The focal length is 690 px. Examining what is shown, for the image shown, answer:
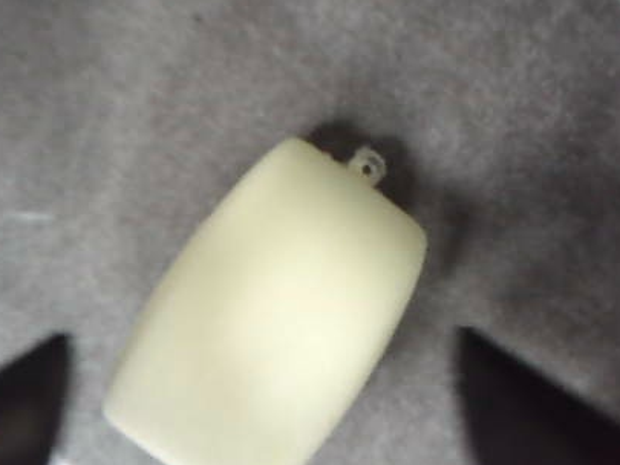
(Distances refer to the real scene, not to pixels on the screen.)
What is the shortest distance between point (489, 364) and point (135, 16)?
0.299ft

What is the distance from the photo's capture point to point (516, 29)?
0.404 ft

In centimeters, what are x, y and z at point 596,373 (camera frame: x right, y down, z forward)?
(5.3, 2.6, 13.6)

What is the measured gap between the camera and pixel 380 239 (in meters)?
0.109

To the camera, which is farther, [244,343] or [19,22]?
[19,22]

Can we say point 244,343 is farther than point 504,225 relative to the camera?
No

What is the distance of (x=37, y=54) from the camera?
0.137 meters

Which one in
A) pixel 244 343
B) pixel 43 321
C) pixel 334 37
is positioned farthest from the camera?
pixel 43 321

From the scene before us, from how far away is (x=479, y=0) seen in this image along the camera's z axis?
12.3cm

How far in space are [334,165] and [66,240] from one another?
0.066 metres

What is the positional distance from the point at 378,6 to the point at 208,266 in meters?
0.058

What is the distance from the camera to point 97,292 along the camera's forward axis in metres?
0.148

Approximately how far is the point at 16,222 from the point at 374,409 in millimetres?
86

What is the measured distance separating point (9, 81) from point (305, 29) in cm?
6.3

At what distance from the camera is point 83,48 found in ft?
0.444

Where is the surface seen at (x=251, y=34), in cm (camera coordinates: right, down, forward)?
(-1.1, -3.8, 13.0)

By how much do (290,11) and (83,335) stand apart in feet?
0.272

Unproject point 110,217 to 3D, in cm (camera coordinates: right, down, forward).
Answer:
(-4.2, -0.3, 14.3)

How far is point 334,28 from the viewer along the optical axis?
0.127m

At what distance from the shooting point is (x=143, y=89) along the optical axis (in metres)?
0.136

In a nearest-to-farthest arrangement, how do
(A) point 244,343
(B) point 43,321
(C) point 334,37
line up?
(A) point 244,343, (C) point 334,37, (B) point 43,321

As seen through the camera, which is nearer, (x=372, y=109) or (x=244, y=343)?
(x=244, y=343)

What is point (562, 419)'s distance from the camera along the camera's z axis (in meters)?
0.093
